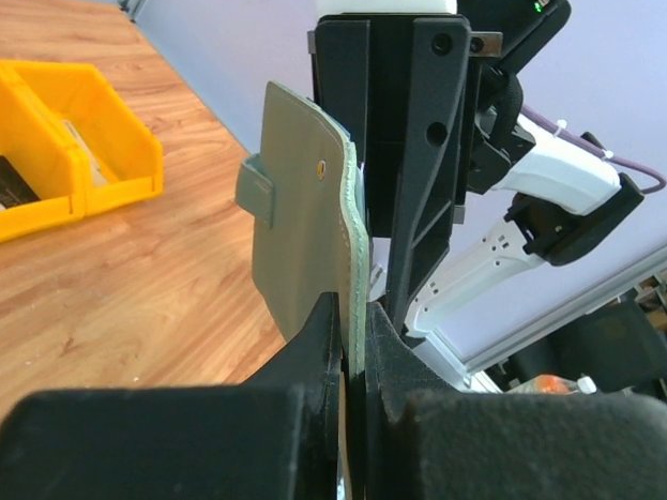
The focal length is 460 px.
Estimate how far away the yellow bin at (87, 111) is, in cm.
54.0
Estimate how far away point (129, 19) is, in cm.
92.0
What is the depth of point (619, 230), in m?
0.799
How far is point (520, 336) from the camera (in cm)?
91.9
